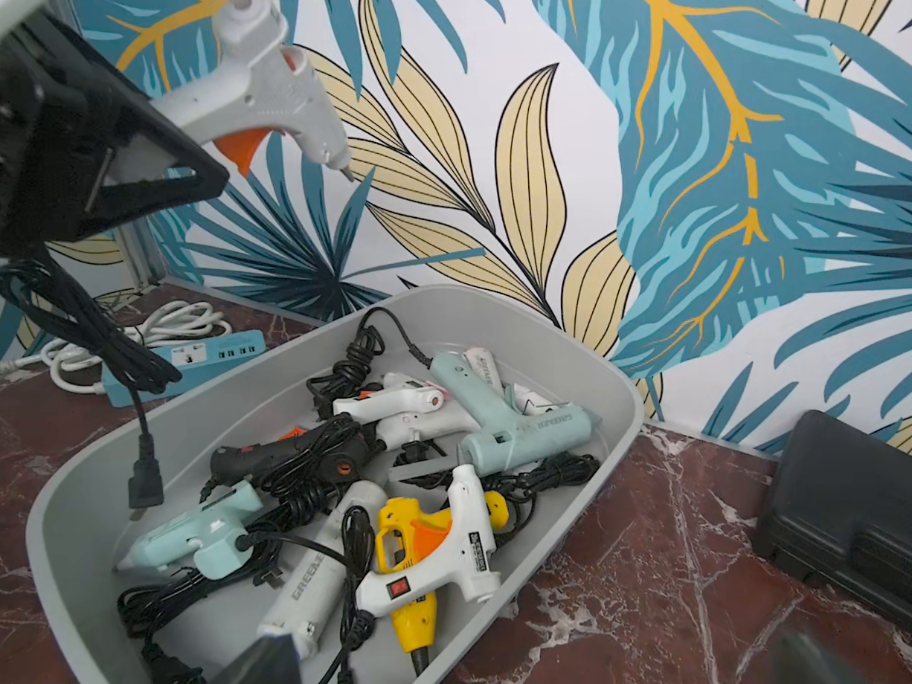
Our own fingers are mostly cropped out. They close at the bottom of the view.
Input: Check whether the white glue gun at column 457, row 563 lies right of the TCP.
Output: no
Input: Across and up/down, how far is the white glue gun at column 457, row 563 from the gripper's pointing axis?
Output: left by 6.0 cm, down by 20.5 cm
